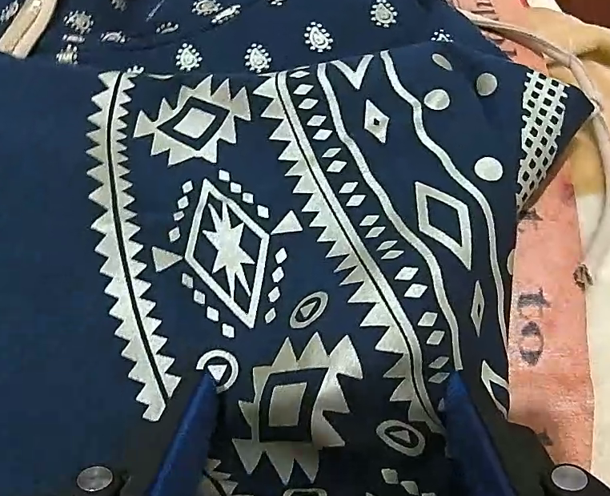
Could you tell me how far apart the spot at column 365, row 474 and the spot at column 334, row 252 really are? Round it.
About 5 cm.
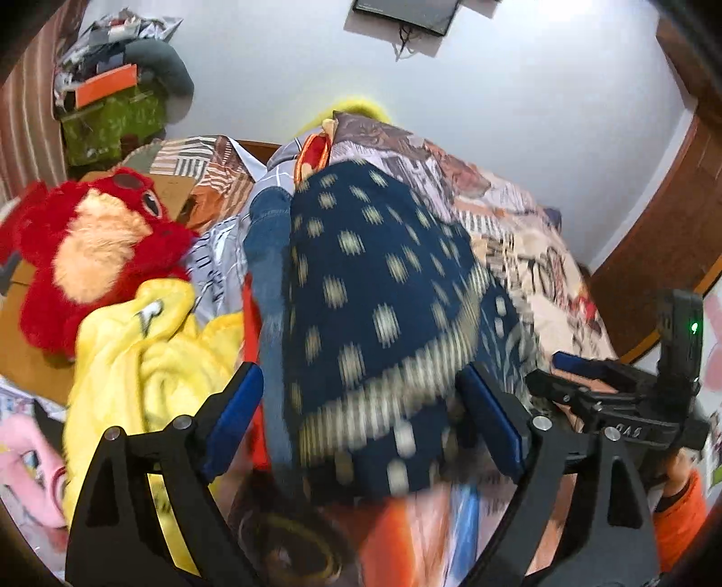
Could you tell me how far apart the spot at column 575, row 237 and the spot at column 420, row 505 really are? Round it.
About 198 cm.
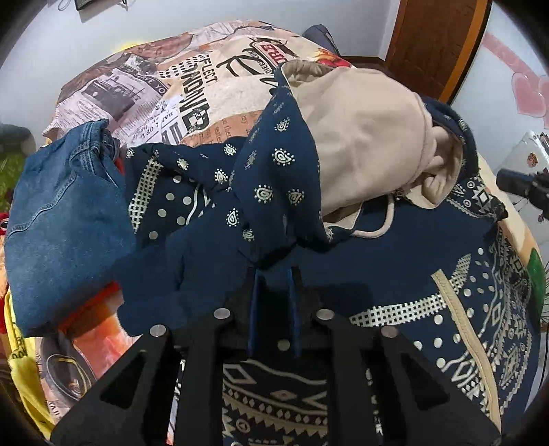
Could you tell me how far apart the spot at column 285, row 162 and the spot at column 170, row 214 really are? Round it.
About 10 cm.
